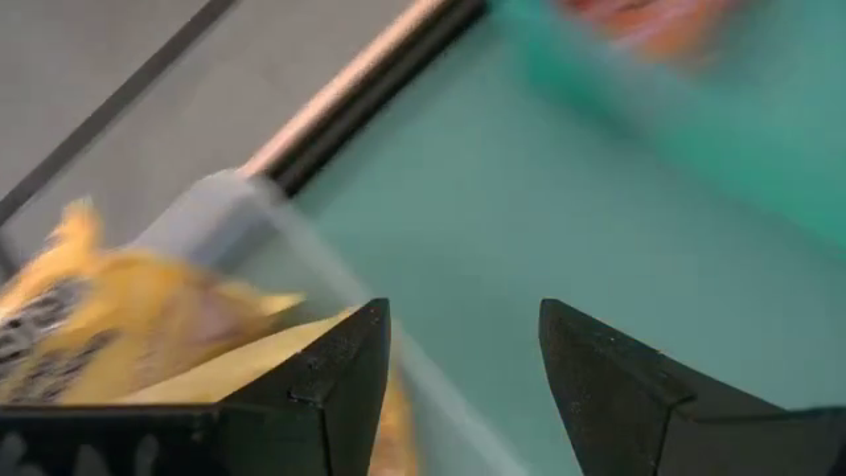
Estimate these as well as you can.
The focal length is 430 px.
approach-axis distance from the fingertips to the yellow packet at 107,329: 1.5 in
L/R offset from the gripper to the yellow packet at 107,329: left by 5.0 in
